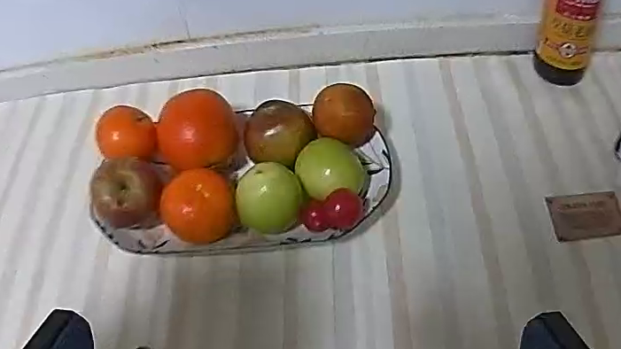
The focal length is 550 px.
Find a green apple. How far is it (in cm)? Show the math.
Location: (266, 194)
Opposite edges: (269, 162), (269, 234)
Apparent size = 234 - 162 = 72 px
Actual size ≈ 5.7 cm
Distance from the camera = focal length * actual size / apparent size = 550 * 5.7 / 72 = 43.5 cm
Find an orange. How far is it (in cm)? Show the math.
Location: (197, 202)
Opposite edges: (159, 205), (235, 205)
Apparent size = 235 - 159 = 76 px
Actual size ≈ 6.2 cm
Distance from the camera = focal length * actual size / apparent size = 550 * 6.2 / 76 = 44.9 cm
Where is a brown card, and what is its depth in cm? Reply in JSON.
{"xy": [581, 218], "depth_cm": 44.9}
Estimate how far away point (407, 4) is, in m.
0.57
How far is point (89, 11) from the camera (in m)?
0.56
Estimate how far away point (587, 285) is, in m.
0.41
